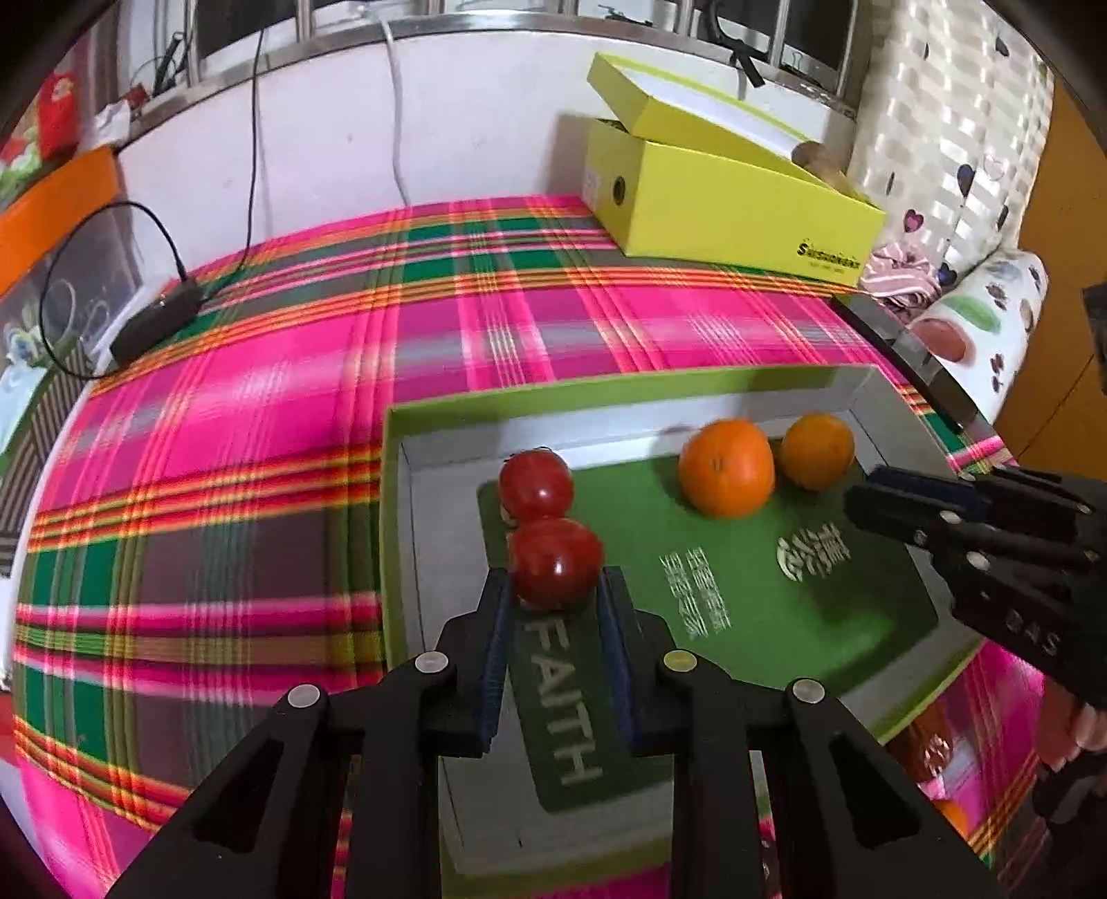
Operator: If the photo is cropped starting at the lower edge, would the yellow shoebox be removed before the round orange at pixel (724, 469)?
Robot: no
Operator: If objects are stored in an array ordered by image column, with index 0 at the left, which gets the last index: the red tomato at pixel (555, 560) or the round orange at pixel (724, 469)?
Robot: the round orange
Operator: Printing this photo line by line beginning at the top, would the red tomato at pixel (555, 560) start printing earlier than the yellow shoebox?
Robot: no
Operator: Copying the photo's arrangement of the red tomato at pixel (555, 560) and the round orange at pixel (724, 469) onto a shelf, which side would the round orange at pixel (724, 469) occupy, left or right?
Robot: right
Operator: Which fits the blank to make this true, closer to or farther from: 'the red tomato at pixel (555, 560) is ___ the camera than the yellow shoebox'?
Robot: closer to
